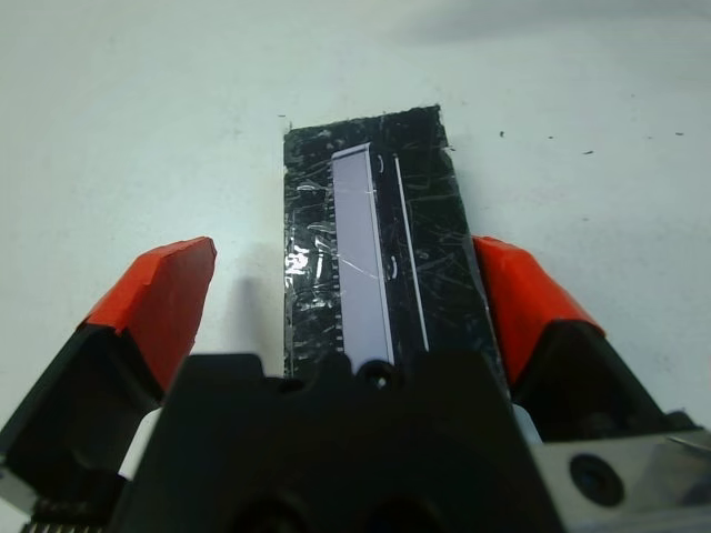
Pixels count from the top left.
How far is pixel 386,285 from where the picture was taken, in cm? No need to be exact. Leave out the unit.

10

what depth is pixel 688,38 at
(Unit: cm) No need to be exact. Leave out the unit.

14

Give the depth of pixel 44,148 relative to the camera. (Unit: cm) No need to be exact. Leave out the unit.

18

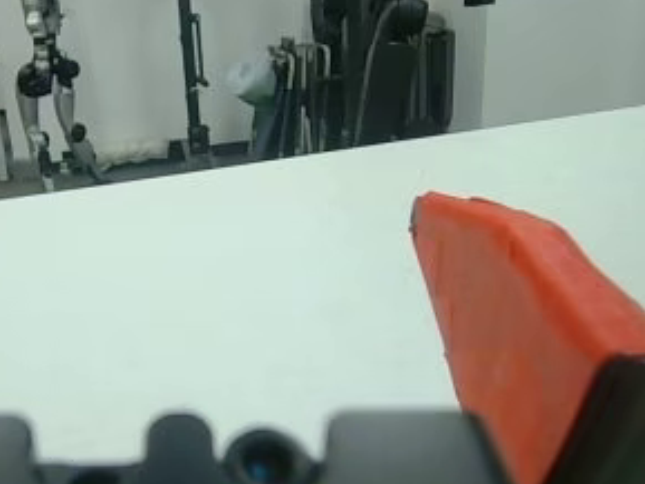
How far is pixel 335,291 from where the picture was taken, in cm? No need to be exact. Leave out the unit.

38

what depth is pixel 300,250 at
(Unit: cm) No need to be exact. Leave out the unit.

44

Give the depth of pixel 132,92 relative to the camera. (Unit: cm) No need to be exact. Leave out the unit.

298

